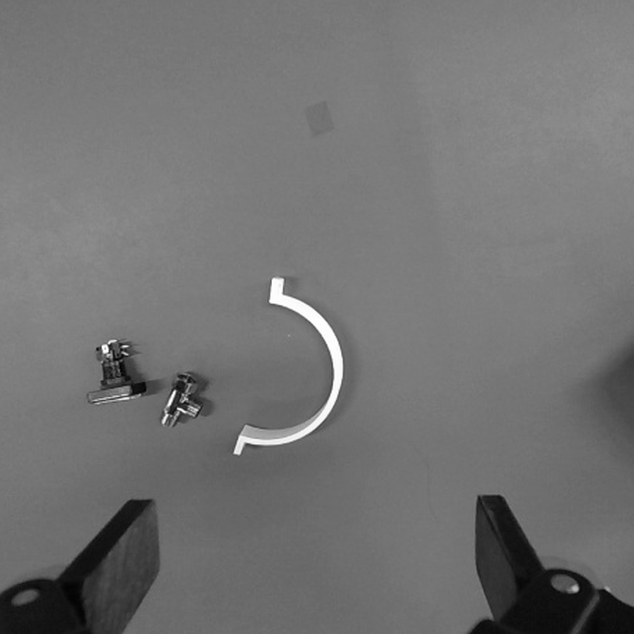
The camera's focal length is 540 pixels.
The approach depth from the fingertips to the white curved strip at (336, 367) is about 39.8 cm.
